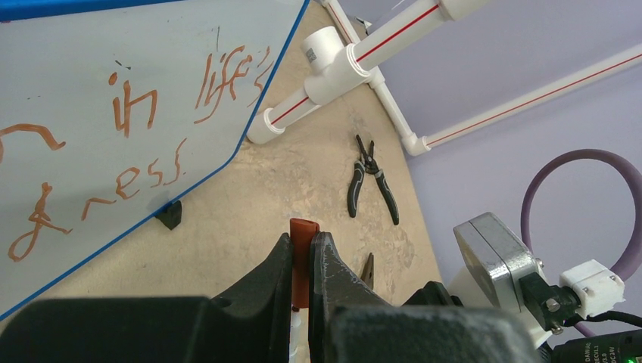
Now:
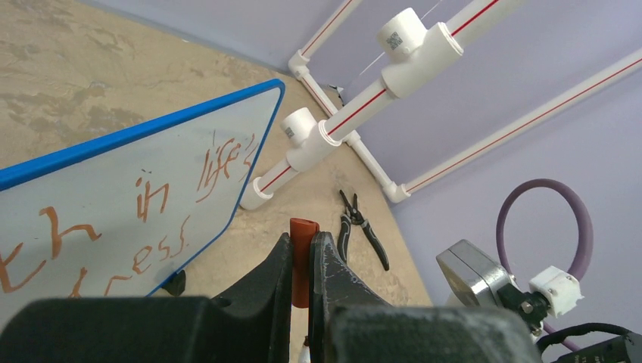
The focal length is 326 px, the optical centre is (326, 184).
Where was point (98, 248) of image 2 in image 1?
[64, 161]
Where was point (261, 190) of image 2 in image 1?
[272, 122]
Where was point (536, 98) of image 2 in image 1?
[596, 52]
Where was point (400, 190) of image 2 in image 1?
[420, 143]
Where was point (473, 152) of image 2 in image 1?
[509, 108]
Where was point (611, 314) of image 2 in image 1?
[625, 295]
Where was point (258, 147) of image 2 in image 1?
[273, 66]
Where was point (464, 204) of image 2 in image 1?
[487, 165]
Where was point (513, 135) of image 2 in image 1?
[559, 94]
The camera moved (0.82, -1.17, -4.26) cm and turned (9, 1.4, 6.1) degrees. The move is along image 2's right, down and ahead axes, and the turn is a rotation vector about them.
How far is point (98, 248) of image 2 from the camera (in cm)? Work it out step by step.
Same point in image 1: (64, 161)
Lens distortion: small
Corrected for the turn = (64, 161) rotated by (-9, -1.4, -6.1) degrees = (50, 242)
Disparity in x = 50 - 98 = -48 px
Pixels from centre = 50 - 326 = -276 px
Depth = (focal length * move right - pixels from centre * move ahead) / disparity = (326 * 0.82 - (-276) * (-4.26)) / (-48) = (267.32 - 1175.76) / (-48) = -908.44 / (-48) = 18.9 cm
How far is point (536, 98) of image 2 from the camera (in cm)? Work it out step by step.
Same point in image 1: (596, 52)
Lens distortion: small
Corrected for the turn = (596, 52) rotated by (-9, -1.4, -6.1) degrees = (557, 85)
Disparity in x = 557 - 536 = 21 px
Pixels from centre = 557 - 326 = 231 px
Depth = (focal length * move right - pixels from centre * move ahead) / disparity = (326 * 0.82 - 231 * (-4.26)) / 21 = (267.32 - (-984.06)) / 21 = 1251.38 / 21 = 59.6 cm
